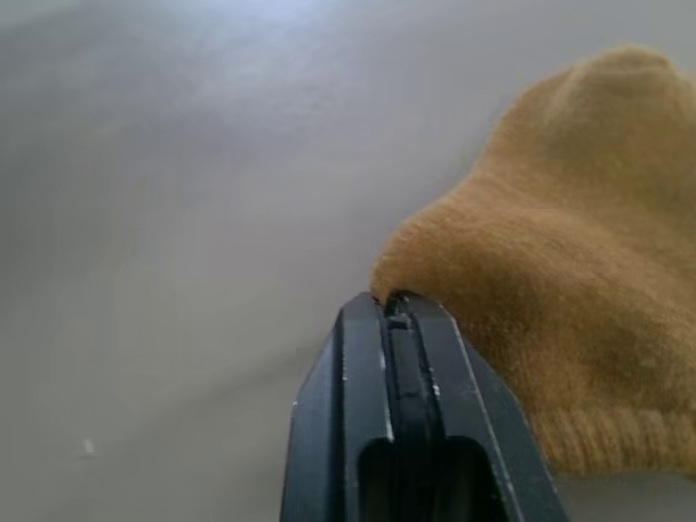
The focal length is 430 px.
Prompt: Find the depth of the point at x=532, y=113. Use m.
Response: Roughly 0.144 m

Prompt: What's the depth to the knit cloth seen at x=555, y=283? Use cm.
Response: Roughly 9.4 cm

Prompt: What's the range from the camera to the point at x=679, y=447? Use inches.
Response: Roughly 3.1 in

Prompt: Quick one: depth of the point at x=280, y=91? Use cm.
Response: Roughly 18.9 cm

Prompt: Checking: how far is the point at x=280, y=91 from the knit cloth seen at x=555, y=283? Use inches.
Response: Roughly 5.7 in

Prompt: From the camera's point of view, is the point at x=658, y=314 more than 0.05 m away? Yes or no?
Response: Yes

